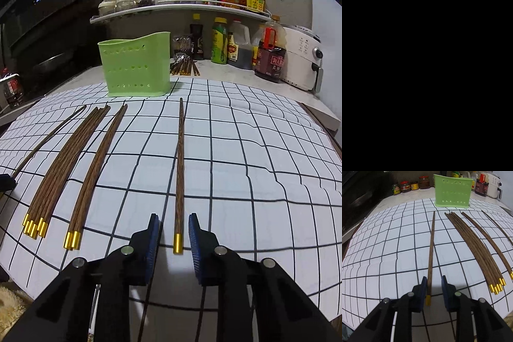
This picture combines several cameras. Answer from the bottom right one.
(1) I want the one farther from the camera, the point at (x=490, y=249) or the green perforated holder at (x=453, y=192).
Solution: The green perforated holder at (x=453, y=192) is the more distant one.
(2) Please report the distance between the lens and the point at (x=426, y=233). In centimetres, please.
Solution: About 18.9 cm.
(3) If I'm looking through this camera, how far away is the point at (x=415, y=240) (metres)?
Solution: It's roughly 0.179 m from the lens.
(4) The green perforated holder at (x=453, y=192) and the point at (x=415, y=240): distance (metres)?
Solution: They're about 0.225 m apart.
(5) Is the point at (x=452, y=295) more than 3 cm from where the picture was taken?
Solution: yes
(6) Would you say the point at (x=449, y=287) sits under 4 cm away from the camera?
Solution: no
